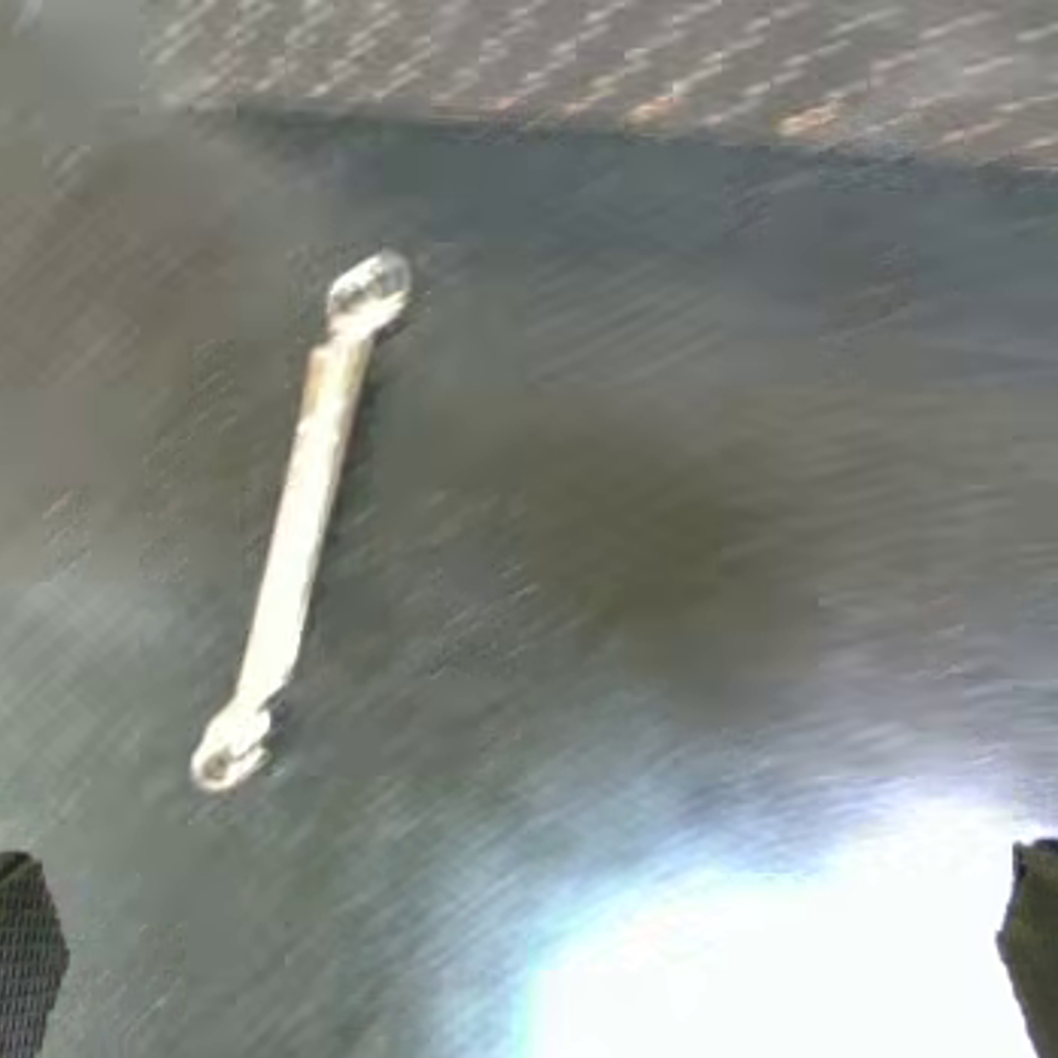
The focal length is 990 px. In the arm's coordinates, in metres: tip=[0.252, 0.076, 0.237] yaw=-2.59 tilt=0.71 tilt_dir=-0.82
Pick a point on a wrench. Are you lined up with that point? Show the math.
Wrench: pixel (368, 292)
Where the gripper would land if it went straight down: (668, 820)
Offset right in the picture ≈ -0.111 m
Offset up in the picture ≈ 0.190 m
Picture right, in the arm's axes = (cos(yaw), sin(yaw)) = (cos(-2.59), sin(-2.59)) = (-0.852, -0.524)
Picture up, in the arm's axes = (-sin(yaw), cos(yaw)) = (0.524, -0.852)
Move = offset right × picture right + offset up × picture up = -0.111 × (-0.852, -0.524) + 0.190 × (0.524, -0.852) = (0.194, -0.104) m
Goal = tip + move = (0.252, 0.076) + (0.194, -0.104) = (0.446, -0.028) m
Length of the move = √(0.194² + (-0.104)²) = 0.220 m
Lined up (within 0.02 m)? 0.220 ≥ 0.02, so no
